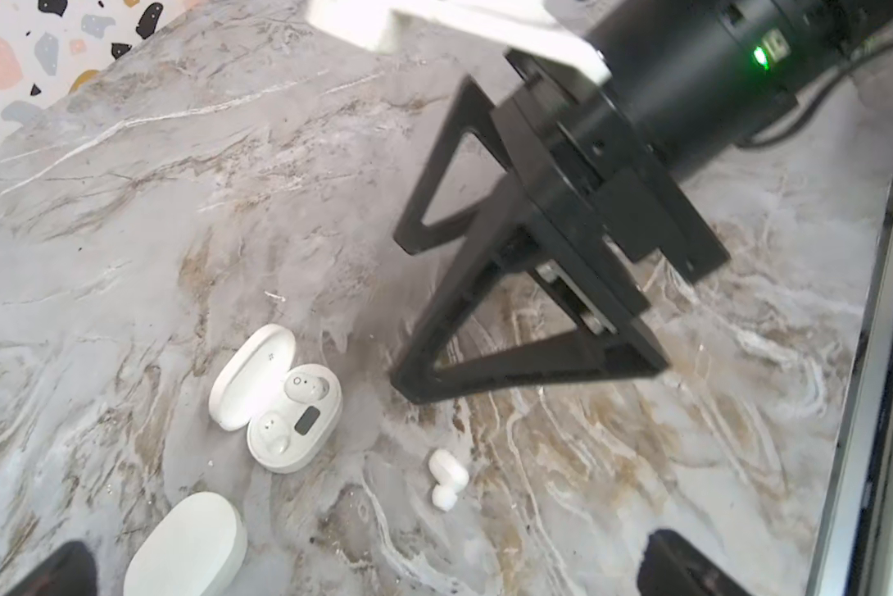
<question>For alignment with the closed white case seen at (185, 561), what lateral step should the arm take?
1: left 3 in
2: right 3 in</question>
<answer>1: left 3 in</answer>
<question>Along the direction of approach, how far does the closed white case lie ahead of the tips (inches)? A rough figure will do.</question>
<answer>4 in.</answer>
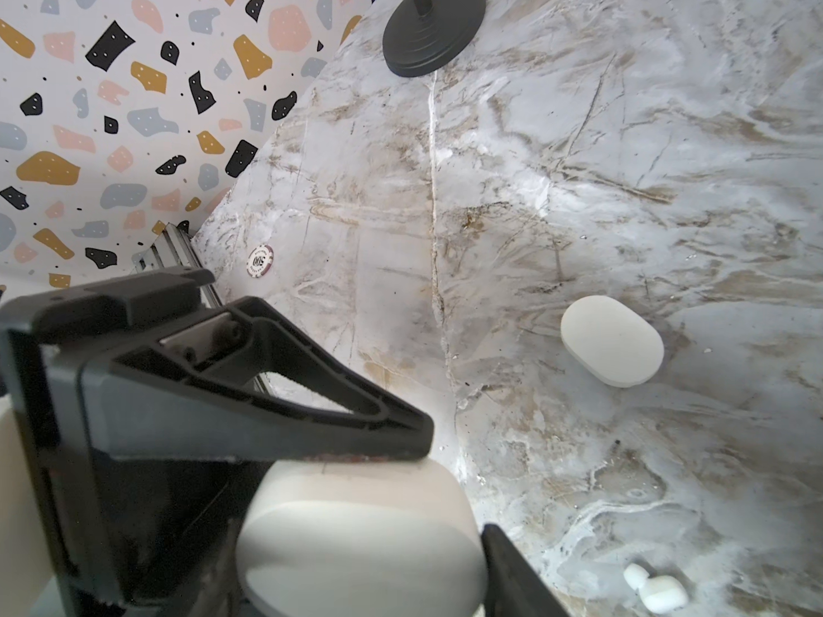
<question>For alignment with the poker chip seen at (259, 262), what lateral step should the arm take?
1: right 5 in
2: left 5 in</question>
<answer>2: left 5 in</answer>
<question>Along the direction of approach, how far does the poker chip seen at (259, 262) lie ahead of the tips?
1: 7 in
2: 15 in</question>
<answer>2: 15 in</answer>
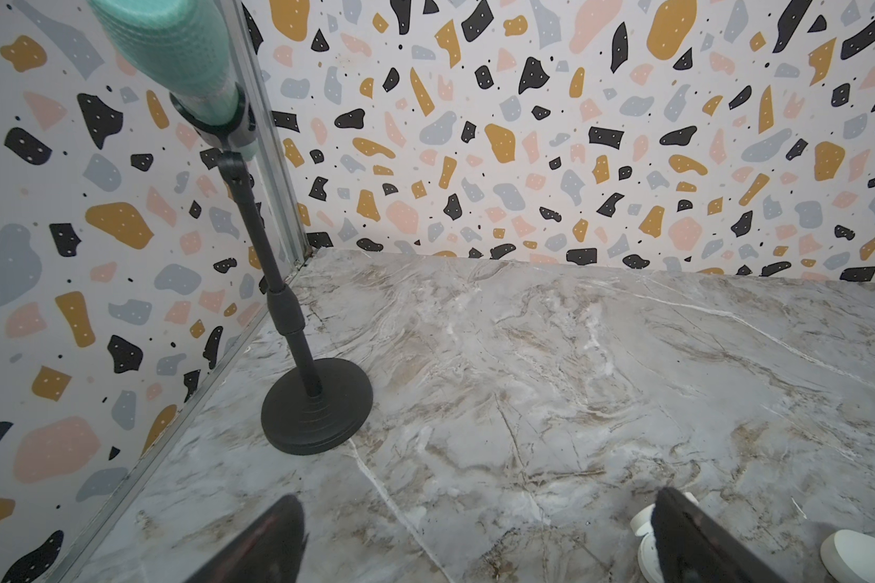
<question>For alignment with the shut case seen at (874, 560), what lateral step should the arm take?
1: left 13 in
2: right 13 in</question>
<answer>2: right 13 in</answer>
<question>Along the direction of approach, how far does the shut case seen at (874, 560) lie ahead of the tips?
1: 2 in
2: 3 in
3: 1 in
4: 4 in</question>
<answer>4: 4 in</answer>
